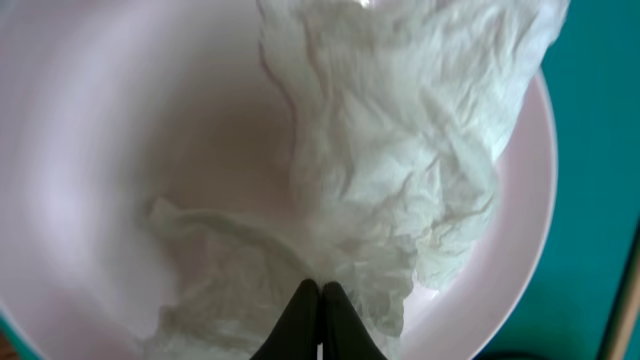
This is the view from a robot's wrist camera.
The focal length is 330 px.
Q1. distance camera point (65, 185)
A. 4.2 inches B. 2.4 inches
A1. A. 4.2 inches

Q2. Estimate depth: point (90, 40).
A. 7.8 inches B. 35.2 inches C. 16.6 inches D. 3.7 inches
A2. D. 3.7 inches

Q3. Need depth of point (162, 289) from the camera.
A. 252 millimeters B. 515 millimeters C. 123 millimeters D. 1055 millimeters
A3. C. 123 millimeters

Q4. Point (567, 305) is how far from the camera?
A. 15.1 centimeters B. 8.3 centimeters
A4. A. 15.1 centimeters

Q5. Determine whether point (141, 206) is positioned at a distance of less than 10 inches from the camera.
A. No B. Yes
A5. B. Yes

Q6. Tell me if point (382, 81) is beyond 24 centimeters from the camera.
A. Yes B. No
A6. B. No

